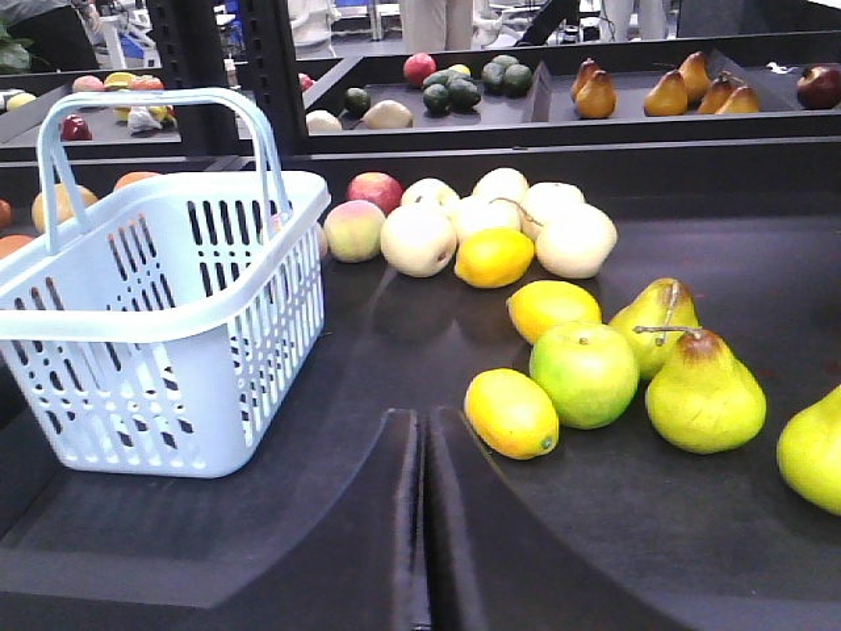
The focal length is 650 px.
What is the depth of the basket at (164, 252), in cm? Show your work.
True size ≈ 27.8 cm
Endpoints: (152, 475), (173, 91)
Size in pixels = √((173 - 152)² + (475 - 91)²) = 385 px
Distance from the camera = focal length × true size / size in pixels = 650 × 27.8 / 385 = 46.9 cm
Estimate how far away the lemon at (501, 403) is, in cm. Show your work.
True size ≈ 7.8 cm
Endpoints: (475, 377), (549, 451)
Size in pixels = √((549 - 475)² + (451 - 377)²) = 105 px
Distance from the camera = focal length × true size / size in pixels = 650 × 7.8 / 105 = 48.3 cm
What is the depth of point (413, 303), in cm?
70.0
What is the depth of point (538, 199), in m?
0.77
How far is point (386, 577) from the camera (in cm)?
6.7
